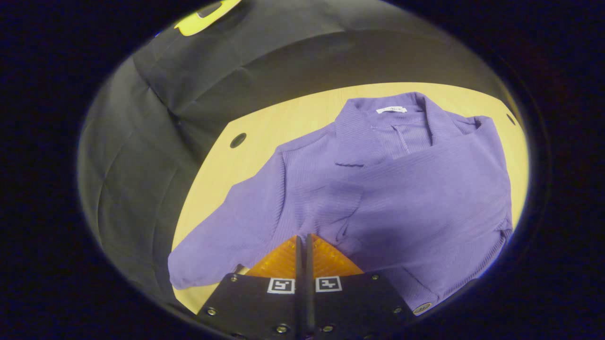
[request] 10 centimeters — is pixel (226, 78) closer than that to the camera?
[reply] no
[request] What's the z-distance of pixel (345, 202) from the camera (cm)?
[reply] I'd say 15.4 centimeters.
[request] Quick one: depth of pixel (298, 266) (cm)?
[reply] 8.7 centimeters, roughly.
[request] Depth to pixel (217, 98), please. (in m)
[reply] About 0.426 meters from the camera.
